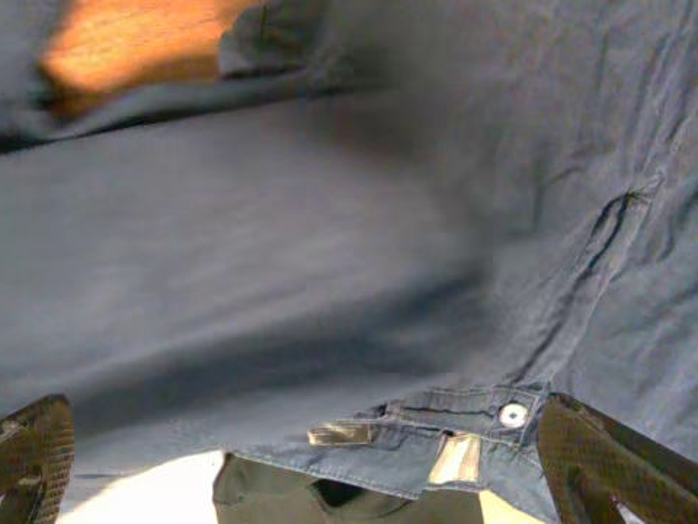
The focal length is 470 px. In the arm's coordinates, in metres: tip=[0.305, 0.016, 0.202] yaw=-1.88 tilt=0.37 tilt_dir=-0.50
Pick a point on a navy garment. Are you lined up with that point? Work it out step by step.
Navy garment: pixel (266, 252)
Spot straight below the gripper: (280, 301)
Gap right in the picture ≈ -0.008 m
Gap up in the picture ≈ 0.028 m
Picture right, in the arm's axes = (cos(yaw), sin(yaw)) = (cos(-1.88), sin(-1.88)) = (-0.304, -0.953)
Picture up, in the arm's axes = (-sin(yaw), cos(yaw)) = (0.953, -0.304)
Move = gap right · picture right + gap up · picture up = -0.008 · (-0.304, -0.953) + 0.028 · (0.953, -0.304) = (0.029, -0.001) m
Target = tip + move = (0.305, 0.016) + (0.029, -0.001) = (0.334, 0.015) m
Length of the move = √(0.029² + (-0.001)²) = 0.029 m
Lined up (within 0.02 m)? 0.029 ≥ 0.02, so no
